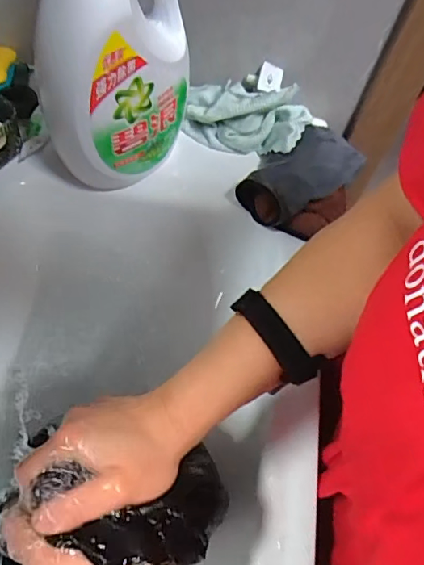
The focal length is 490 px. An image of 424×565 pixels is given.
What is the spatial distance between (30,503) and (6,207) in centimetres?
37.4

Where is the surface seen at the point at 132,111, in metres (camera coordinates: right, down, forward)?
(-0.084, -0.179, 0.500)

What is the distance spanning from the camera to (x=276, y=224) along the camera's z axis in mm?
589

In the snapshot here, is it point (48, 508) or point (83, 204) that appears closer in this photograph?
point (48, 508)

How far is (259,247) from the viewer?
600mm

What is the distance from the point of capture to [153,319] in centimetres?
61.3

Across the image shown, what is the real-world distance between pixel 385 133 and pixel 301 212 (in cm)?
20.0

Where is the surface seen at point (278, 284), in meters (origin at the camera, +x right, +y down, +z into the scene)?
(0.048, 0.001, 0.365)

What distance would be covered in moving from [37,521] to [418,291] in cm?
26.8

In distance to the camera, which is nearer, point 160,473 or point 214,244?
point 160,473

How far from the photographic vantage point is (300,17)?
591 millimetres

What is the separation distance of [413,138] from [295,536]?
333mm

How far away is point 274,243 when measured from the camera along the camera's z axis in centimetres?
59.6

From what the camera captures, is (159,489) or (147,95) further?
(147,95)

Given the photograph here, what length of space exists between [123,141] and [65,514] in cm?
37.2

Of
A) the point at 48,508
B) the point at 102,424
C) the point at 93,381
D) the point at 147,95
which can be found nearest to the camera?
the point at 48,508

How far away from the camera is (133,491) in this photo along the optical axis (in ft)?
1.051

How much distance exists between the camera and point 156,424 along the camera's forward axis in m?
0.339

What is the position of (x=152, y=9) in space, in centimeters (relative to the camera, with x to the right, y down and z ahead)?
(-6.6, -30.0, 52.2)

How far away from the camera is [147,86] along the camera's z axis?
0.490m

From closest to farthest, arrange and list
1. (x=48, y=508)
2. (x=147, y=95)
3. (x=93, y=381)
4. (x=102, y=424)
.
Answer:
(x=48, y=508), (x=102, y=424), (x=147, y=95), (x=93, y=381)

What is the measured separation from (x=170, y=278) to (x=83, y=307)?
114mm

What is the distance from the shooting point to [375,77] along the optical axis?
2.046 ft
